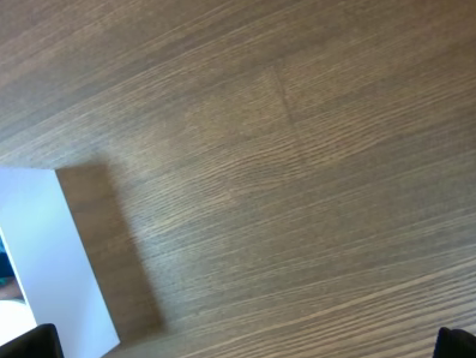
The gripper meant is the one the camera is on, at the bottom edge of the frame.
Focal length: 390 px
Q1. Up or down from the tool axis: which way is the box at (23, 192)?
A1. Down.

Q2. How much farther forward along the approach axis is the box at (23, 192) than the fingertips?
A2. Roughly 241 millimetres.

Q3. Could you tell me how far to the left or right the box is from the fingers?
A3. Left 209 millimetres.

